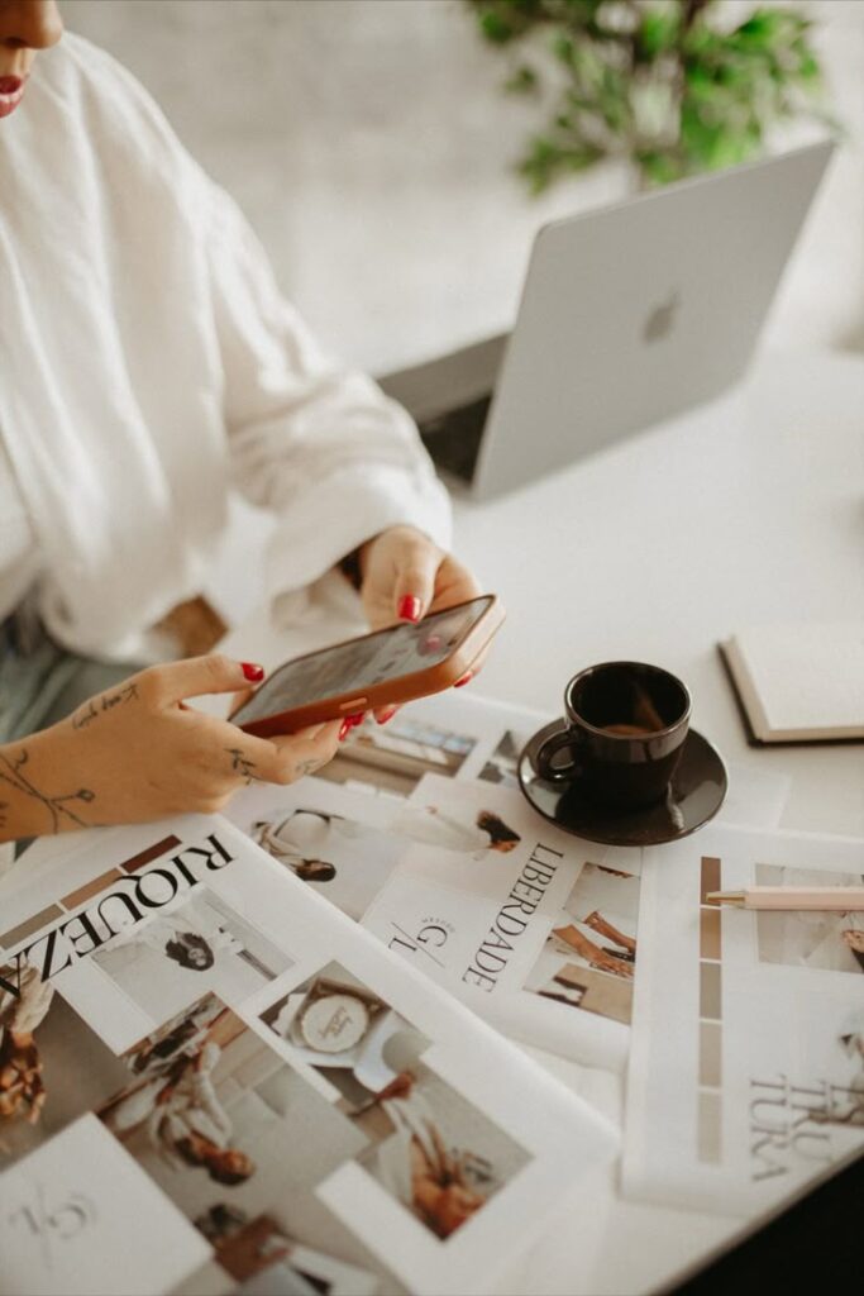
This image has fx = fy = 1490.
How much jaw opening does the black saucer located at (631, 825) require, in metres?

~0.103 m

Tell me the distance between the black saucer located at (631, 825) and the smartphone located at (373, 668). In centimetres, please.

~15.9 cm

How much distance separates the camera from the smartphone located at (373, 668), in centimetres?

~78.6 cm

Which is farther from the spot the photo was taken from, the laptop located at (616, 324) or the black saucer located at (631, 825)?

the laptop

